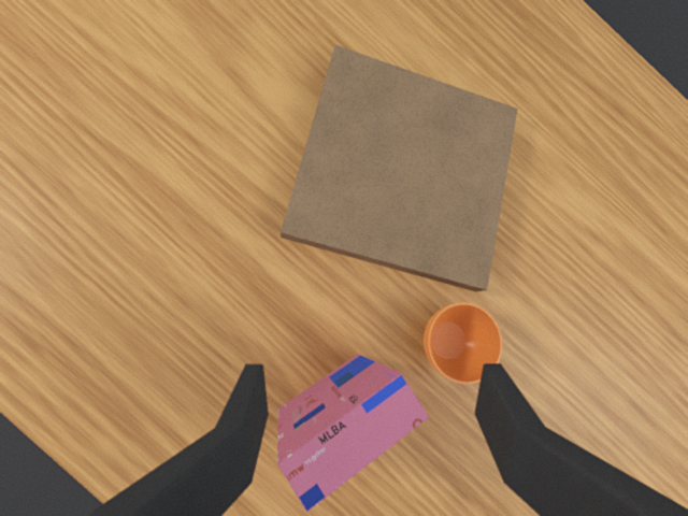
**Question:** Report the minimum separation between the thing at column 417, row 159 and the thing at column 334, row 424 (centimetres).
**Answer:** 10.9

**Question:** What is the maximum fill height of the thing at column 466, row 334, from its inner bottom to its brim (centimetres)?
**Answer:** 4.3

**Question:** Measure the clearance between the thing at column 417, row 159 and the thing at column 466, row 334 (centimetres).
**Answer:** 2.6

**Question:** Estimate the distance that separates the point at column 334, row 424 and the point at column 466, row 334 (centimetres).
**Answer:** 24.9

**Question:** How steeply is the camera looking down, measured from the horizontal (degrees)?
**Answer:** 77

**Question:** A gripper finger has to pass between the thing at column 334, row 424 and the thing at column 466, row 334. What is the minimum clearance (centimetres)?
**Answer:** 5.9

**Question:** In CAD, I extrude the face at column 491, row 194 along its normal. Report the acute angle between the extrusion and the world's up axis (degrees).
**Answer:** 0

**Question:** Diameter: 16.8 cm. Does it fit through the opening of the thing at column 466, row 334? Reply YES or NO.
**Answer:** NO

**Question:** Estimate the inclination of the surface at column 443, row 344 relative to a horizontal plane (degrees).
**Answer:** 0

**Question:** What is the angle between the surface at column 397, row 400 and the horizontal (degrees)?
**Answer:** 0

